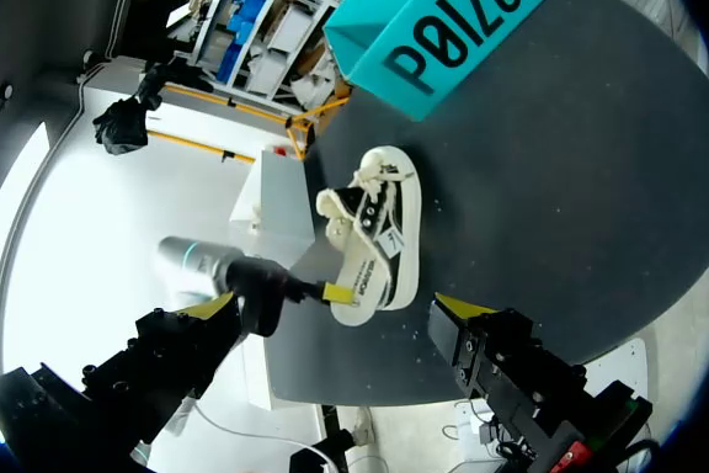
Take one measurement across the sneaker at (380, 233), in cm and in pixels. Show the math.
Actual size: about 13.2 cm
Opposite edges: (330, 241), (419, 228)
Apparent size = sqrt((419 - 330)^2 + (241 - 228)^2) = 90 px
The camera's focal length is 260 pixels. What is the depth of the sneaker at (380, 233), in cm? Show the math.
Distance = focal length * actual size / apparent size = 260 * 13.2 / 90 = 38.1 cm
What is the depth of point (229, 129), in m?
2.237
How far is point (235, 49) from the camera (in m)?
1.863
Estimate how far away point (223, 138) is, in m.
2.307
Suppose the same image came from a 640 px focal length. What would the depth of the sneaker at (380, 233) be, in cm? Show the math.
Distance = focal length * actual size / apparent size = 640 * 13.2 / 90 = 93.9 cm
